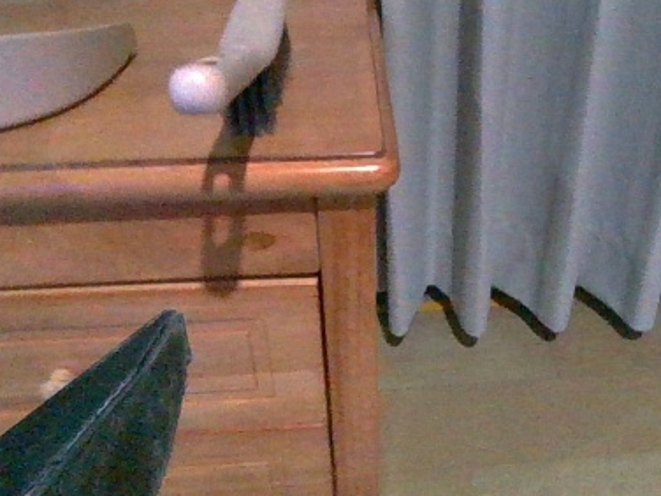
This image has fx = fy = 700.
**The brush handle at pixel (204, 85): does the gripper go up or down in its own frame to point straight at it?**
In gripper coordinates, pointing straight at the brush handle at pixel (204, 85) requires the gripper to move down.

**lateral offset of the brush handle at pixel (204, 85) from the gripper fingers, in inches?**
Roughly 4.4 inches left for the brush handle at pixel (204, 85).

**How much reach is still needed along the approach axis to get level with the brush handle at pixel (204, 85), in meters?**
Looks like 0.253 meters.

